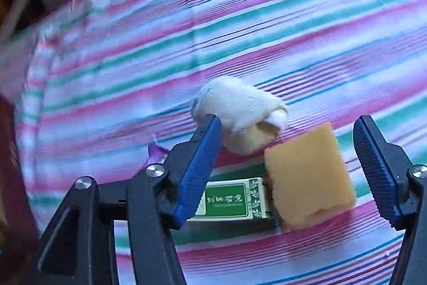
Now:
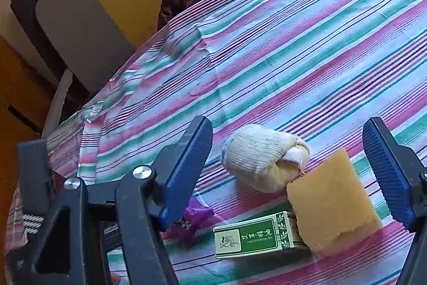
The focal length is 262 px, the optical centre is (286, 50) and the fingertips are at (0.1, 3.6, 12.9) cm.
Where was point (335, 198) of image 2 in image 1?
[316, 173]
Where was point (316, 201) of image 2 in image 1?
[296, 174]
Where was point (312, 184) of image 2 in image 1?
[292, 154]
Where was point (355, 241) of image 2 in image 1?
[326, 217]
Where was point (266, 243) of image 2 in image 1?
[235, 209]
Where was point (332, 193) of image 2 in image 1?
[313, 167]
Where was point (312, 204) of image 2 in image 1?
[292, 176]
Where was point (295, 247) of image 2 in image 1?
[265, 218]
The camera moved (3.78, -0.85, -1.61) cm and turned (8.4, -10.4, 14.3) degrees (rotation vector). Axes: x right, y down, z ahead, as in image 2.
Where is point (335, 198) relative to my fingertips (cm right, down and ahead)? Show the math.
In image 1: (316, 173)
Lens distortion: large, but it has little effect on this depth
Without the rotation = (316, 173) rotated by (-8.4, 10.4, -14.3) degrees = (410, 212)
Parallax in x = 410 − 335 = 75 px
Pixels from centre = 410 − 286 = 124 px
Depth = (focal length × move right − pixels from centre × move ahead) ÷ parallax = (262 × 3.78 − 124 × (-1.61)) ÷ 75 = (990.36 − (-199.64)) ÷ 75 = 1190 ÷ 75 = 15.9 cm
Right of the camera ≈ 3.4 cm
Down from the camera ≈ 10.3 cm
Offset = (right, down, depth) − fingertips = (3.4, 10.3, 15.9) − (0.1, 3.6, 12.9) = (3.3, 6.7, 3.0) cm
If I closed now, would that point be between the fingertips? no
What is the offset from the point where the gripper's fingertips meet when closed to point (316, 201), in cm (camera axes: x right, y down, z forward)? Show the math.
In image 1: (296, 174)
Lens distortion: large, but it has little effect on this depth
Without the rotation = (296, 174) rotated by (-8.4, 10.4, -14.3) degrees = (387, 217)
Parallax in x = 387 − 316 = 71 px
Pixels from centre = 387 − 286 = 101 px
Depth = (focal length × move right − pixels from centre × move ahead) ÷ parallax = (262 × 3.78 − 101 × (-1.61)) ÷ 71 = (990.36 − (-162.61)) ÷ 71 = 1152.97 ÷ 71 = 16.2 cm
Right of the camera ≈ 2.1 cm
Down from the camera ≈ 10.7 cm
Offset = (right, down, depth) − fingertips = (2.1, 10.7, 16.2) − (0.1, 3.6, 12.9) = (2.0, 7.1, 3.3) cm
If I closed now, would that point be between the fingertips? no
